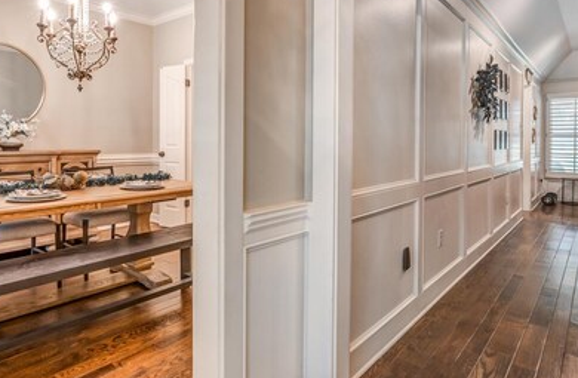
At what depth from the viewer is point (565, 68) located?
7.71 metres

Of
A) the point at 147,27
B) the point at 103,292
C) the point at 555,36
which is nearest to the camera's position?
the point at 103,292

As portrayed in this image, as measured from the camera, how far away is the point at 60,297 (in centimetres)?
269

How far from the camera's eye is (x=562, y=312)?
2.97m

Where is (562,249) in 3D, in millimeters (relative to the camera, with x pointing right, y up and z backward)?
(2761, -582, -4545)

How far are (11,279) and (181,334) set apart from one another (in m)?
0.99

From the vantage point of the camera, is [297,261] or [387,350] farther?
[387,350]

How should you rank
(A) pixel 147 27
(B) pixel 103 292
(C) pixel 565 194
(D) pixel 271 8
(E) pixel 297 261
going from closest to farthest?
(D) pixel 271 8
(E) pixel 297 261
(B) pixel 103 292
(A) pixel 147 27
(C) pixel 565 194

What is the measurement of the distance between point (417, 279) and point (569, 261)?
90.5 inches

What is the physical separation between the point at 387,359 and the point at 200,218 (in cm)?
150

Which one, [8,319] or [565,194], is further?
[565,194]

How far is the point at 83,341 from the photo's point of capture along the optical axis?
87.2 inches

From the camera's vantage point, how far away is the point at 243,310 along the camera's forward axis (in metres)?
1.33

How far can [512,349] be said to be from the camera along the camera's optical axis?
245cm

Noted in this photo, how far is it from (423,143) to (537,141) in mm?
6123

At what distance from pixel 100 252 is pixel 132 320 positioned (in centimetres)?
49

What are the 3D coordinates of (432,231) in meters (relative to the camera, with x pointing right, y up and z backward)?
(0.95, -0.27, -2.90)

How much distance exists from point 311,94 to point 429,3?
5.58ft

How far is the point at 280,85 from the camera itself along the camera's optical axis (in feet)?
4.64

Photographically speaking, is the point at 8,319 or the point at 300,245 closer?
the point at 300,245

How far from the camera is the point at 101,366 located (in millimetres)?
1990

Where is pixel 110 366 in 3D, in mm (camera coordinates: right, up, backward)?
(-922, -896, -1998)

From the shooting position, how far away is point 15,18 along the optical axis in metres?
3.64
